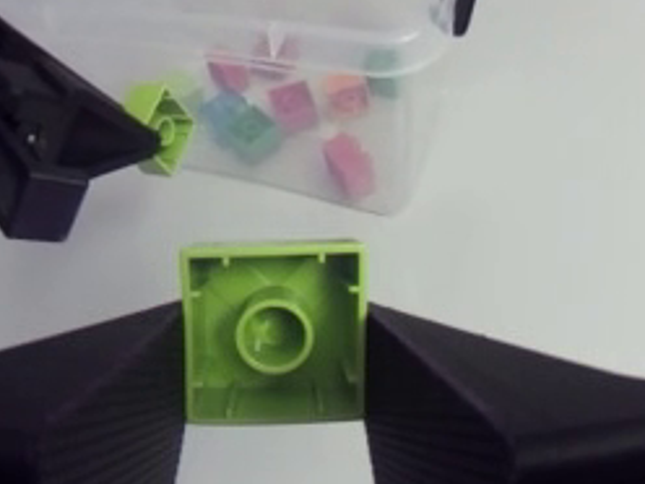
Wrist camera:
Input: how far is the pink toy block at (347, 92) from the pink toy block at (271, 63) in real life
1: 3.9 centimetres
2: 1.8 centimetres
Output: 1
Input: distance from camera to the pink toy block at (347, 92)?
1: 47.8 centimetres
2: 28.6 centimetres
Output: 2
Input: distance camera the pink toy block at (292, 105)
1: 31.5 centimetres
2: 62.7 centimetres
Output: 1
